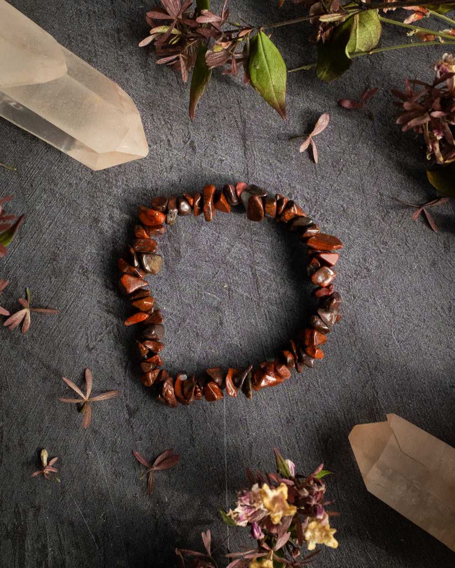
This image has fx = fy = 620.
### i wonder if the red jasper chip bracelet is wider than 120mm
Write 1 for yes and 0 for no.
0

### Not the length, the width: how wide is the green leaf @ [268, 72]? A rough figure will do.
12mm

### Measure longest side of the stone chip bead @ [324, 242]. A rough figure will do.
12mm

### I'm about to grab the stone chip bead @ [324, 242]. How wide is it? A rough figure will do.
6mm

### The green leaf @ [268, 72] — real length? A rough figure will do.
28mm

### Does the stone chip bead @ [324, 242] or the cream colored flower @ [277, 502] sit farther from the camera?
The stone chip bead

